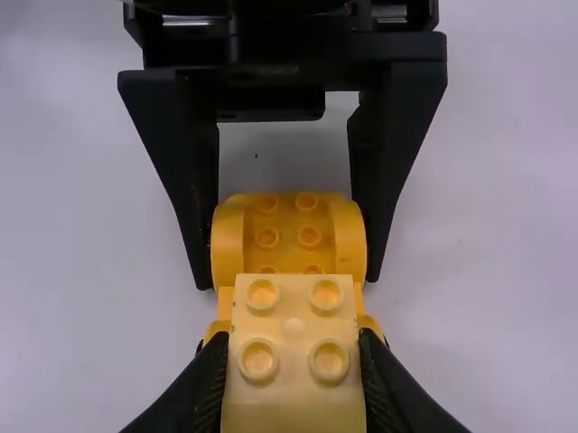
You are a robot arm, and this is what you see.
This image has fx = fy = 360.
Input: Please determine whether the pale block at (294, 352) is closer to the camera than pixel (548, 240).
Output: yes
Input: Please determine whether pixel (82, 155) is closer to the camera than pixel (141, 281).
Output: no
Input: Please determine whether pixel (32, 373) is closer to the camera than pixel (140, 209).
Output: yes
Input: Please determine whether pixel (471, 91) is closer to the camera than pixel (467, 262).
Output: no
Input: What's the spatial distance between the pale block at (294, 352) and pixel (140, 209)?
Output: 4.7 inches
